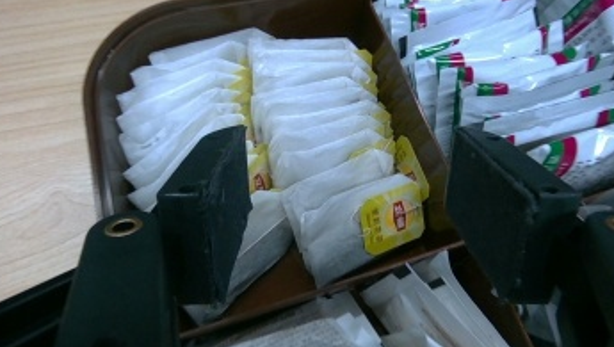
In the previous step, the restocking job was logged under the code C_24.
Between the brown tray located at 113,70 and the yellow tag located at 392,219, how far is it (inches)? Reply in plain English. Straight-line distance, the yellow tag located at 392,219 to the brown tray located at 113,70: 5.2 inches.
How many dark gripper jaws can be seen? Two jaws
What depth does the camera see the surface at 18,100 at (inches)? Reply in plain English. The depth of the surface at 18,100 is 8.2 inches.
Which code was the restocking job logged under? Code C_24
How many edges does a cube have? A cube has twelve edges.
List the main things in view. Tea bags, sachets, brown tray, tabletop, gripper jaws
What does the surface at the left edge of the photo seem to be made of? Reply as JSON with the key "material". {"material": "wood or wood-effect laminate"}
Is the yellow tag located at 392,219 or the surface at 6,72 the nearer one? Reply in plain English. From the camera's viewpoint, the closer of the yellow tag located at 392,219 and the surface at 6,72 is the yellow tag located at 392,219.
